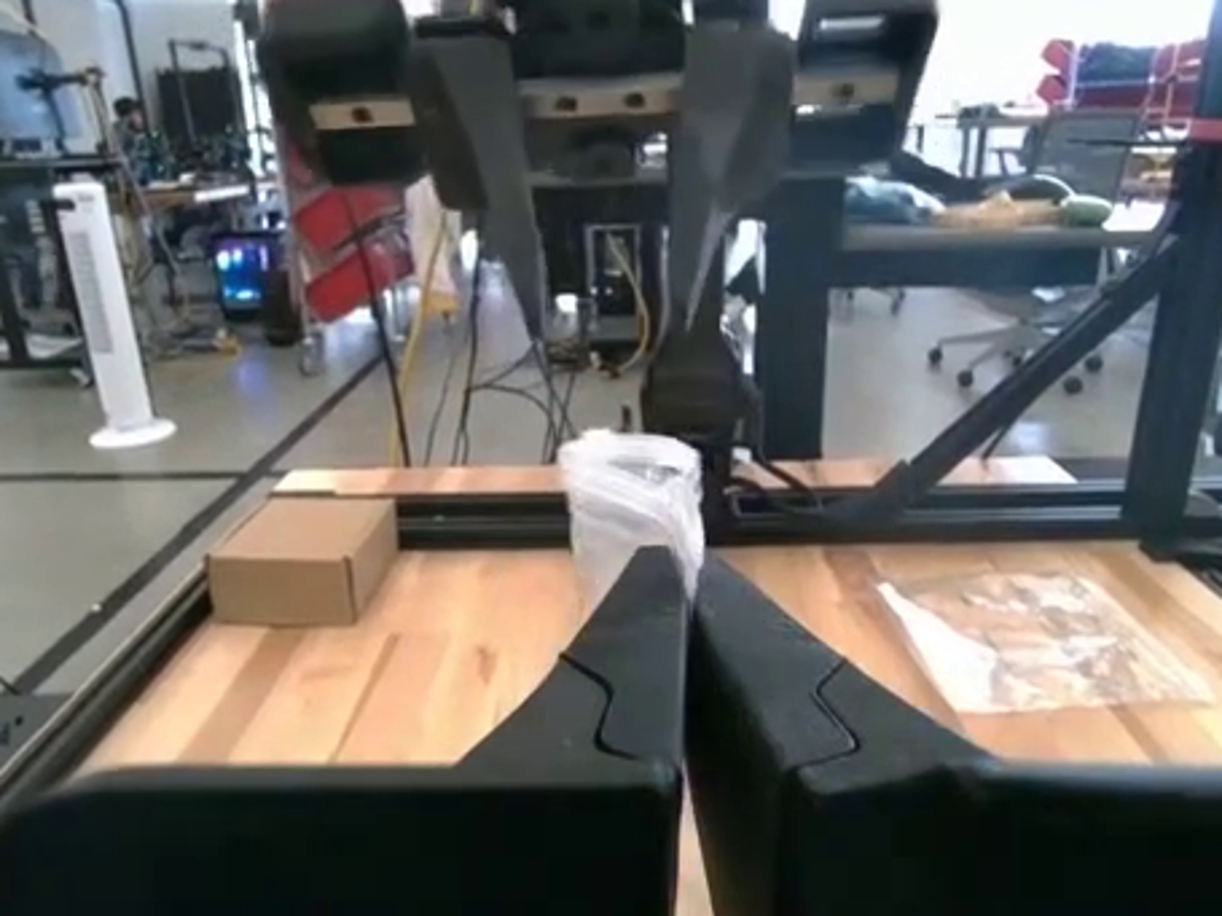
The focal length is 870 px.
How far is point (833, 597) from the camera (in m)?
0.621
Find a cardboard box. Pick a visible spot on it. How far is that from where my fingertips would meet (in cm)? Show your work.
Where the fingertips would meet: at (678, 597), depth ≈ 11.0 cm
Cardboard box: at (302, 562), depth ≈ 59.6 cm
Forward = object depth - fingertip depth = 59.6 - 11.0 = 48.6 cm
Right of the fingertips ≈ -21.3 cm
Down from the fingertips ≈ 6.1 cm
Total distance = sqrt(forward^2 + right^2 + down^2) = sqrt(48.6^2 + (-21.3)^2 + 6.1^2) = 53.4 cm
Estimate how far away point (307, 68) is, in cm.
24.2
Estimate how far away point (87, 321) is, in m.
3.038
